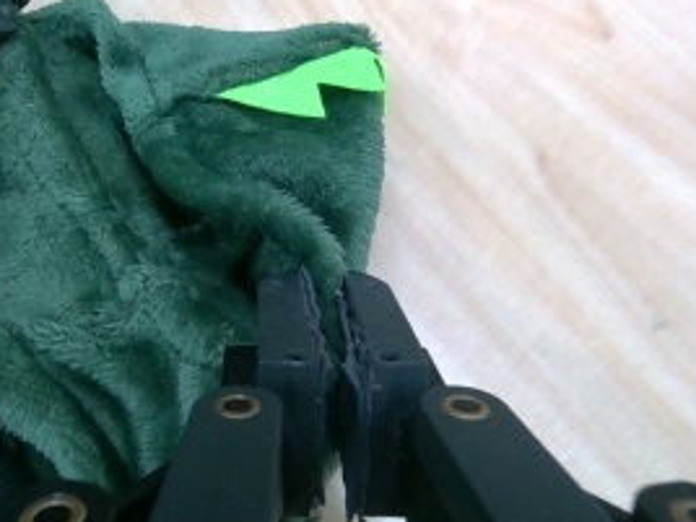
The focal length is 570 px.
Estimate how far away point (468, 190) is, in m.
0.166
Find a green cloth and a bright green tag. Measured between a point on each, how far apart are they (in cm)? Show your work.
Green cloth: pixel (133, 193), depth ≈ 12.8 cm
Bright green tag: pixel (346, 68), depth ≈ 12.4 cm
Gap in the image plane ≈ 5.5 cm
Depth gap = 12.8 - 12.4 = 0.4 cm
Total distance = sqrt(gap in the image plane^2 + depth gap^2) = sqrt(5.5^2 + 0.4^2) = 5.5 cm
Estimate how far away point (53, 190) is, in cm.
12.0
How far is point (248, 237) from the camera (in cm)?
12.0
